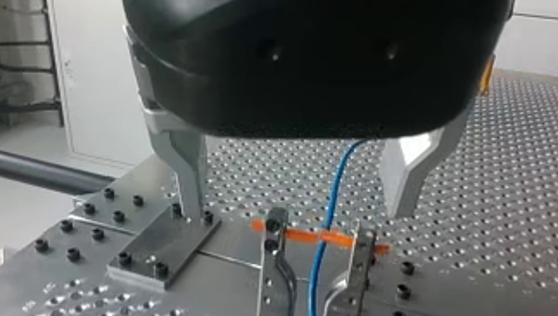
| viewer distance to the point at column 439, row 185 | 546 mm |
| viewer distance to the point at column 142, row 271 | 376 mm |
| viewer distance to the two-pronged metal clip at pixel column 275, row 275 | 163 mm |
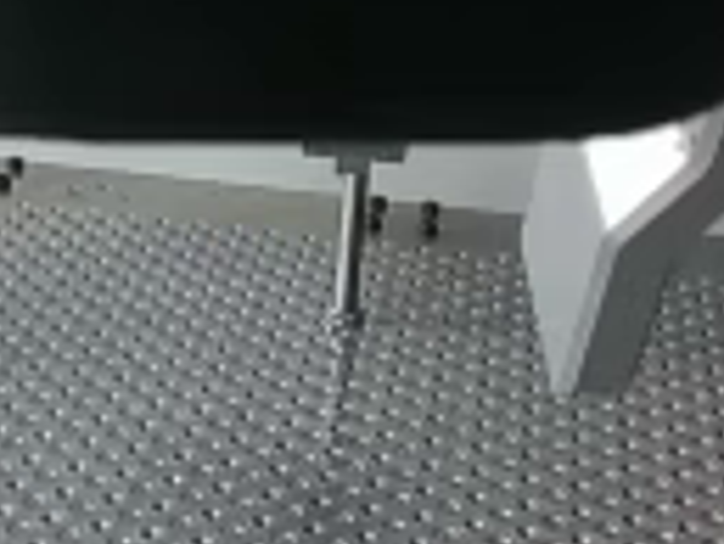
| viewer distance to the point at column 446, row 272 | 893 mm |
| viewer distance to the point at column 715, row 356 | 828 mm |
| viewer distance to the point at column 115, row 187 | 959 mm |
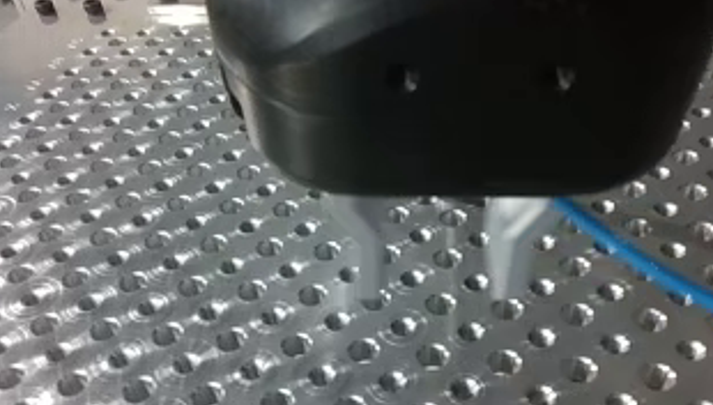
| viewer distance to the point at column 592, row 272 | 214 mm |
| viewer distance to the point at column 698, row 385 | 179 mm |
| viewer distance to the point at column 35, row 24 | 392 mm |
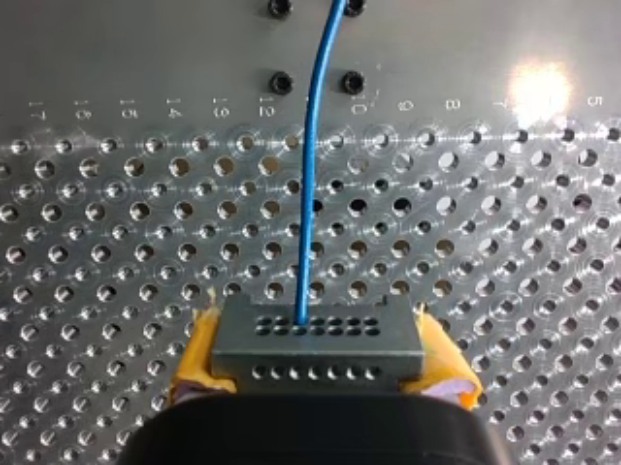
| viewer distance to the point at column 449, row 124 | 256 mm |
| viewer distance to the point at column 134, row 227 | 270 mm |
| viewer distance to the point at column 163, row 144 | 260 mm |
